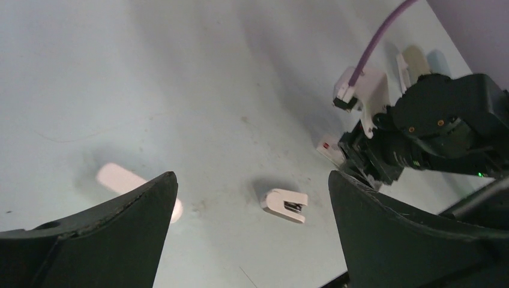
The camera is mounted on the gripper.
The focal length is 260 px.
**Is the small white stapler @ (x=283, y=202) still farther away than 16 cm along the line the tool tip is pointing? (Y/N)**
N

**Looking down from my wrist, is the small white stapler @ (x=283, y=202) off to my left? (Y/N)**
N

